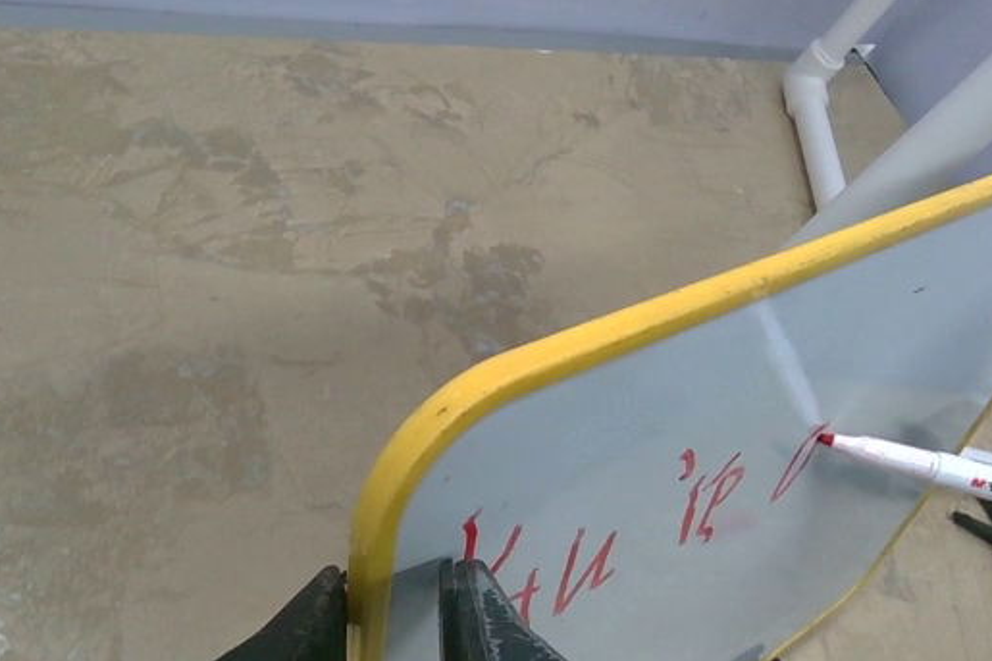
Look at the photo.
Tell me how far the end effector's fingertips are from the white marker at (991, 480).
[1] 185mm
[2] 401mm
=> 1
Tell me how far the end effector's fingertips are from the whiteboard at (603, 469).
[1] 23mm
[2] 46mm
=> 2
